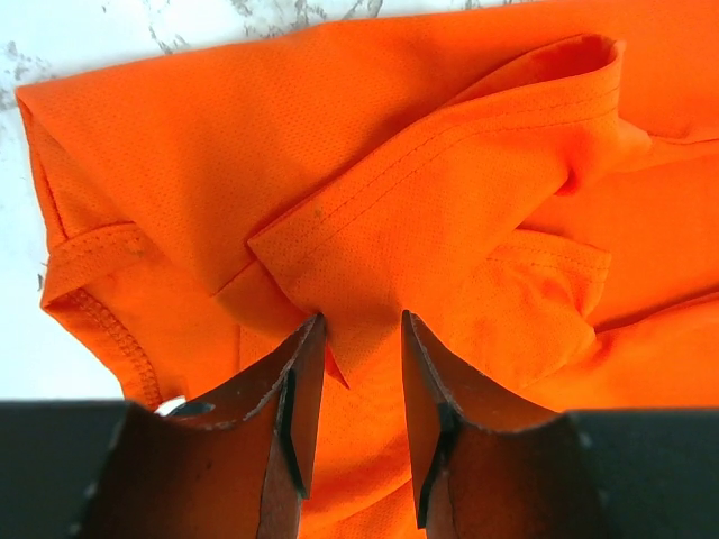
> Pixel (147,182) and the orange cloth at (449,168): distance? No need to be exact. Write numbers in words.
Nine centimetres.
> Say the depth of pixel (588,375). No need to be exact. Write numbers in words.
Twenty-one centimetres.
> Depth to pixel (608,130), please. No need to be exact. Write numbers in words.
Fifteen centimetres.
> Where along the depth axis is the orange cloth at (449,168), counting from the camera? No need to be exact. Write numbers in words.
Fifteen centimetres.
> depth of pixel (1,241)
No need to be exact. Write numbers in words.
Fourteen centimetres.
